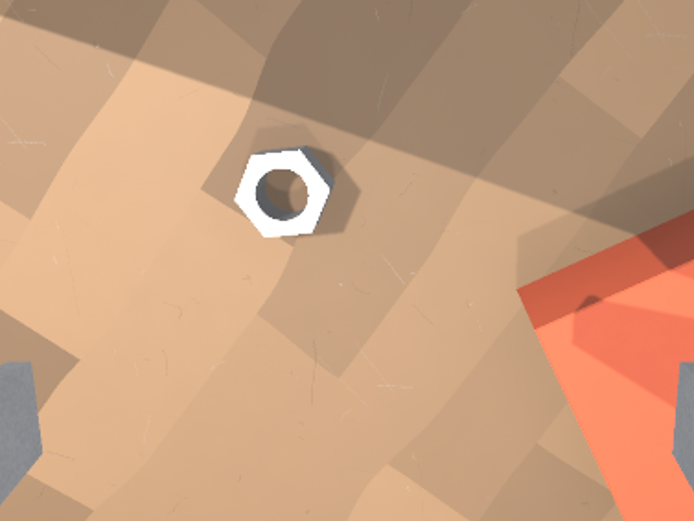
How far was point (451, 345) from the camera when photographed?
0.346 m

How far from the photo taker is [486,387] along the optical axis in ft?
1.149

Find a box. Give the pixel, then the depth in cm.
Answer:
[691,308], 27.1 cm

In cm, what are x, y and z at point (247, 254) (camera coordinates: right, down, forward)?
(-4.9, -0.3, 34.3)

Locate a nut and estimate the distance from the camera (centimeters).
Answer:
(266,208), 32.2 centimeters

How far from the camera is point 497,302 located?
0.337m

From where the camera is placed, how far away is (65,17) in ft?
1.052

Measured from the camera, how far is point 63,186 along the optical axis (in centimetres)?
34.3

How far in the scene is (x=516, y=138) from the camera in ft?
1.030

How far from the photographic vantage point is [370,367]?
354 mm

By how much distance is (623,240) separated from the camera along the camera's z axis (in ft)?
1.056
